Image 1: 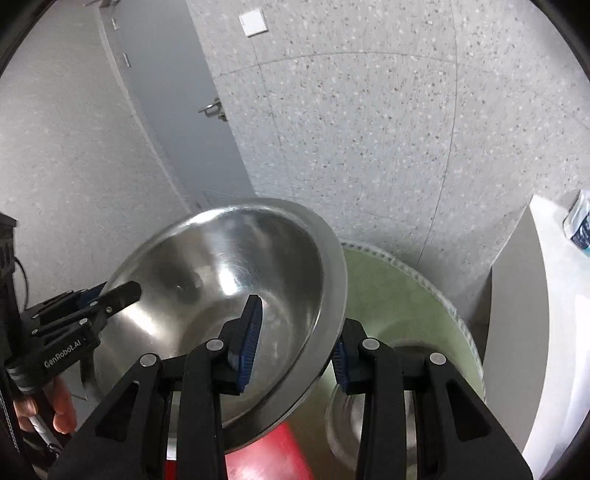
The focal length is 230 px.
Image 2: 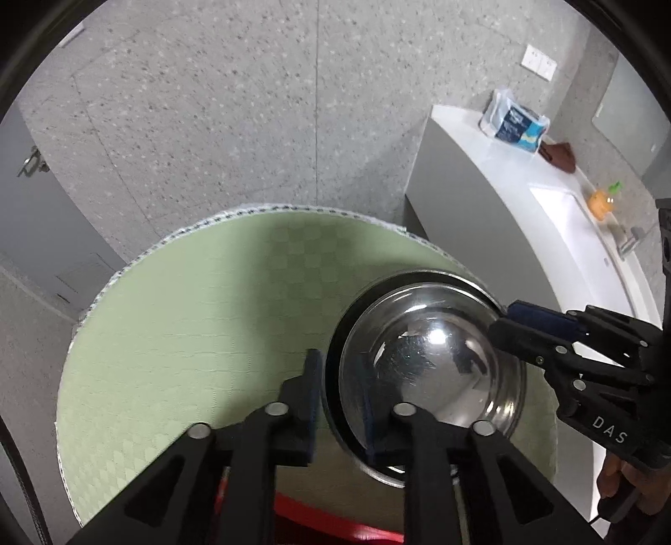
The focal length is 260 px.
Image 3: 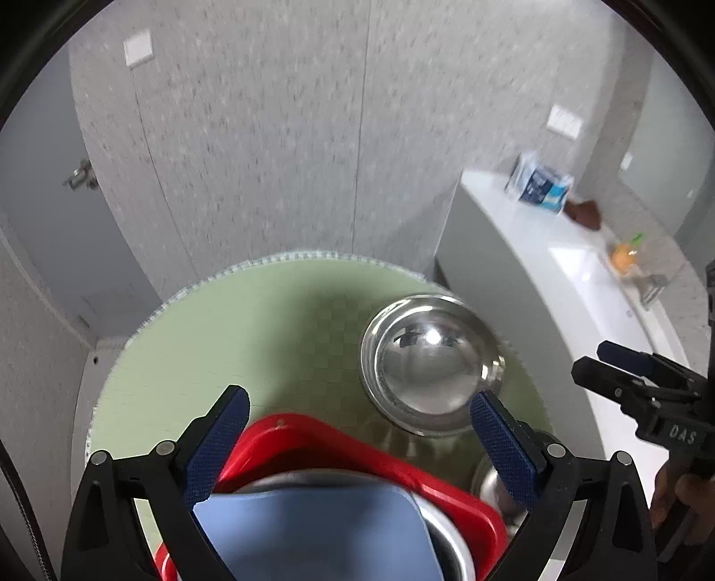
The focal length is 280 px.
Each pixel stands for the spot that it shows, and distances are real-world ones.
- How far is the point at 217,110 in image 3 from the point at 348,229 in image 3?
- 27.5in
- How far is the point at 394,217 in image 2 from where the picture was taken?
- 48.0in
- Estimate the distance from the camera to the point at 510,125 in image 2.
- 24.7in
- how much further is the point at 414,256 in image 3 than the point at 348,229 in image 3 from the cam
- 6.8in
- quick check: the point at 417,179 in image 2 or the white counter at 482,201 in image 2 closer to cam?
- the white counter at 482,201 in image 2
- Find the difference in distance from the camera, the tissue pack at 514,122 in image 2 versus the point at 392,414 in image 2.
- 21.0in
